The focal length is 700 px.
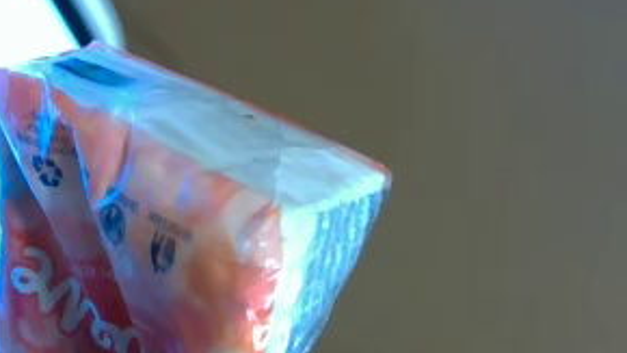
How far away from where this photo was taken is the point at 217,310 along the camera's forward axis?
8.3cm

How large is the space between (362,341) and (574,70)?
19.5cm

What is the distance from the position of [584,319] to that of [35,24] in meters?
0.238

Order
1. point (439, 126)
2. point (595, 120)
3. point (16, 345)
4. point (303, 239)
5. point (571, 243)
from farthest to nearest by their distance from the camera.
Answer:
point (571, 243) → point (439, 126) → point (595, 120) → point (16, 345) → point (303, 239)

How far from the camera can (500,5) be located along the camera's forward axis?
0.653 feet

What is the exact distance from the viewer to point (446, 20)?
0.680ft

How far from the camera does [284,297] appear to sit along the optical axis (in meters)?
0.086

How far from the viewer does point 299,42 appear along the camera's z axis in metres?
0.229

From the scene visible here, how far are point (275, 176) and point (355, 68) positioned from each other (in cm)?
14.8

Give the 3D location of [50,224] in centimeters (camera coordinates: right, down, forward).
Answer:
(-4.0, 0.7, 10.2)

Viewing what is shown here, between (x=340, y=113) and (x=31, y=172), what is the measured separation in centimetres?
15.7

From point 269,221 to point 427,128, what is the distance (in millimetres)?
167

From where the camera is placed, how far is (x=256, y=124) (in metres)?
0.103

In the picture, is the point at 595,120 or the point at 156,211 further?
the point at 595,120

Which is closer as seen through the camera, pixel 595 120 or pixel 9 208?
pixel 9 208

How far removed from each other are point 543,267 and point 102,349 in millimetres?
204

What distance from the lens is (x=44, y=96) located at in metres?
0.094

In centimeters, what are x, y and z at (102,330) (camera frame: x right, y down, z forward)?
(-3.3, 2.4, 10.5)

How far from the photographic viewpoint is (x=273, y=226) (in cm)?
8.1

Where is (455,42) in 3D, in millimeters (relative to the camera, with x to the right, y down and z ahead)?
(40, -39, 212)

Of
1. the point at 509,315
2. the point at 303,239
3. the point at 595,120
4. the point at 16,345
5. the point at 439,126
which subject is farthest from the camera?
the point at 509,315

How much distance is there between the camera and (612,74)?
205 millimetres
